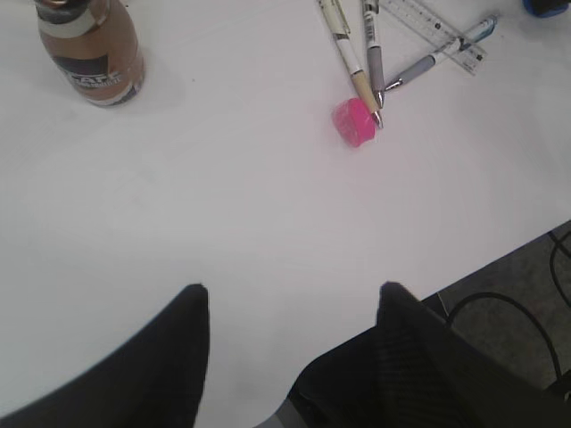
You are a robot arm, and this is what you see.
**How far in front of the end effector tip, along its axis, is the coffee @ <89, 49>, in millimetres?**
177 mm

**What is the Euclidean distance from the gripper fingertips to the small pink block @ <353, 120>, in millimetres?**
264 mm

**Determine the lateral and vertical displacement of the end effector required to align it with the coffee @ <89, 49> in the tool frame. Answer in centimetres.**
left: 12.1 cm, up: 6.2 cm

